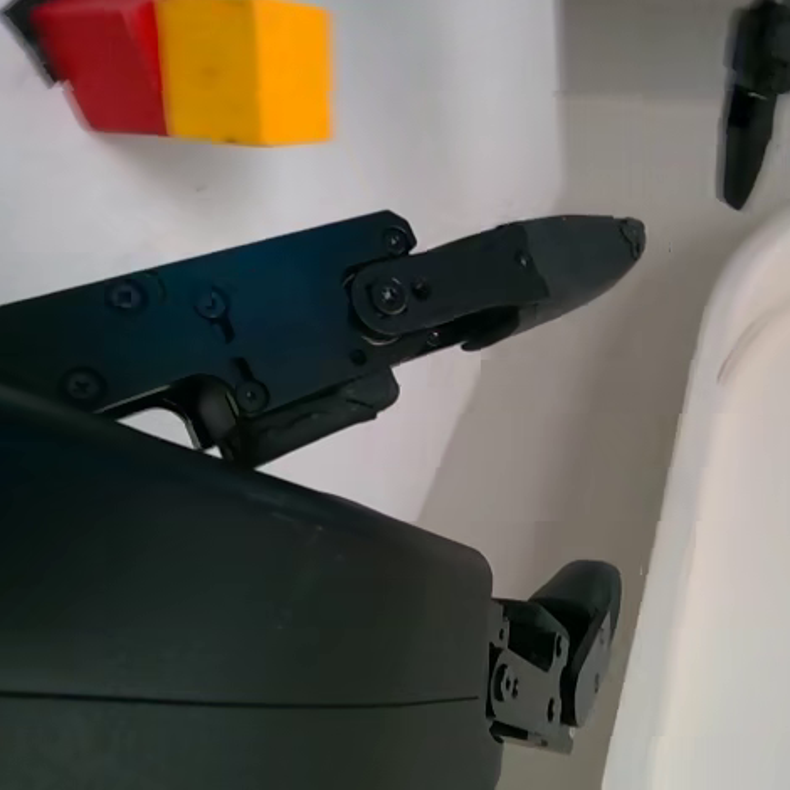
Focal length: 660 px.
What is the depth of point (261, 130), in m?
0.24
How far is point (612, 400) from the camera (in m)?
0.78
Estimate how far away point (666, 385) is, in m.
0.77
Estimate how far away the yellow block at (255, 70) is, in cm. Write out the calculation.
Real span ~ 6.3 cm
Edges: (163, 70), (330, 70)
Span in the image = 330 - 163 = 167 px
Distance from the camera = focal length * real span / span in the image = 660 * 6.3 / 167 = 24.9 cm
